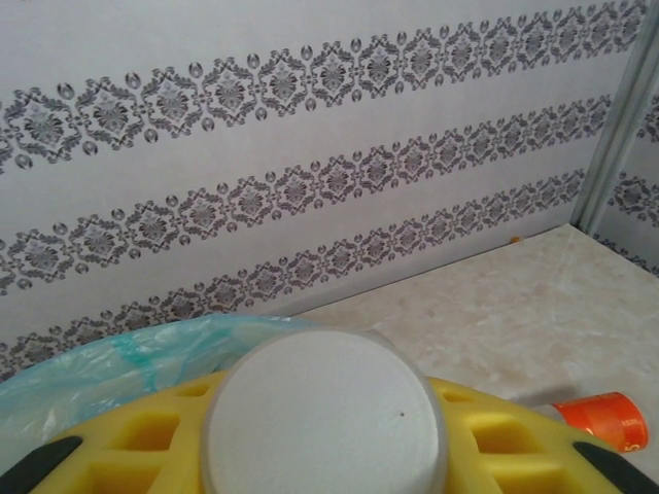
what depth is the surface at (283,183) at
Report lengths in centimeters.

51.2

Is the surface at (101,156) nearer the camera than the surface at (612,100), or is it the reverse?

surface at (101,156)

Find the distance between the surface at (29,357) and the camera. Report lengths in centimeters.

50.2

